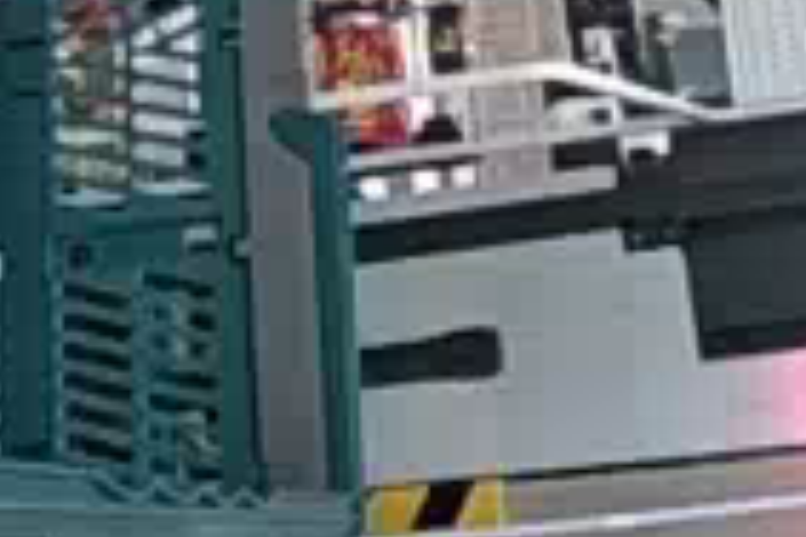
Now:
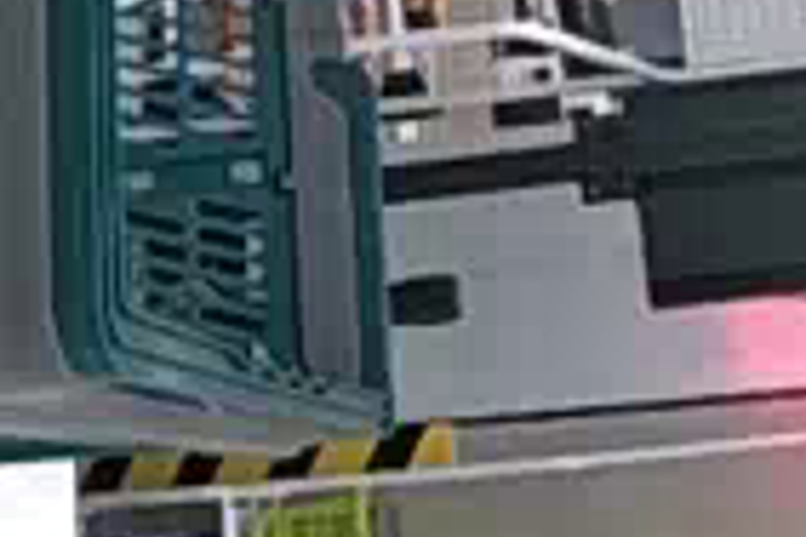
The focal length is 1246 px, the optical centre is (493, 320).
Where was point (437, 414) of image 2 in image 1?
[483, 470]
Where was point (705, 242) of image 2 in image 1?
[757, 290]
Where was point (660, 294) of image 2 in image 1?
[709, 345]
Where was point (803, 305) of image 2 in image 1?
out of view
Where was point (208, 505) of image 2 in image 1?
out of view
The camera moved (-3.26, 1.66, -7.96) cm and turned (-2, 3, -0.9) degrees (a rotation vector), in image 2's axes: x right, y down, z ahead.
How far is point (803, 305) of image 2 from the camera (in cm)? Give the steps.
Same point in image 1: out of view, so can't triangulate
Depth by eye ≈ 226.0 cm
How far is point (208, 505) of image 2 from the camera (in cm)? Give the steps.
Same point in image 1: out of view, so can't triangulate
Depth by eye ≈ 214.2 cm
